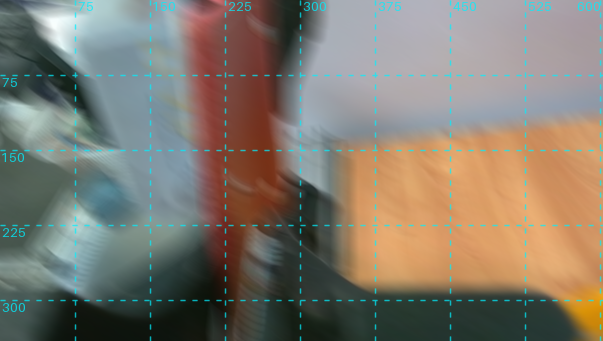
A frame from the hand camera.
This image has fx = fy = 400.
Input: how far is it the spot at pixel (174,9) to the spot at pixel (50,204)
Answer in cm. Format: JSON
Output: {"value_cm": 210.7}
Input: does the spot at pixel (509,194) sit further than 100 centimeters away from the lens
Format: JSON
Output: {"value": false}
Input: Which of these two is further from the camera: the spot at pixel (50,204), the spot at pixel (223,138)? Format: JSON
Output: {"value": "spot at pixel (50,204)"}
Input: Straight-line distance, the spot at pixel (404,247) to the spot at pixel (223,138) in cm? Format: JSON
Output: {"value_cm": 53.5}
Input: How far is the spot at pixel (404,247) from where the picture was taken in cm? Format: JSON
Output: {"value_cm": 59.5}
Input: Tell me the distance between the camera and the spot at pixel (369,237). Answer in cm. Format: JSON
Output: {"value_cm": 62.2}
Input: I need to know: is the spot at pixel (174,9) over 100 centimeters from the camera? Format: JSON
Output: {"value": false}
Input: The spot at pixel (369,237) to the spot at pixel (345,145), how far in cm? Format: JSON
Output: {"value_cm": 22.8}
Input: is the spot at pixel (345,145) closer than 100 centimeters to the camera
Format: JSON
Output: {"value": true}
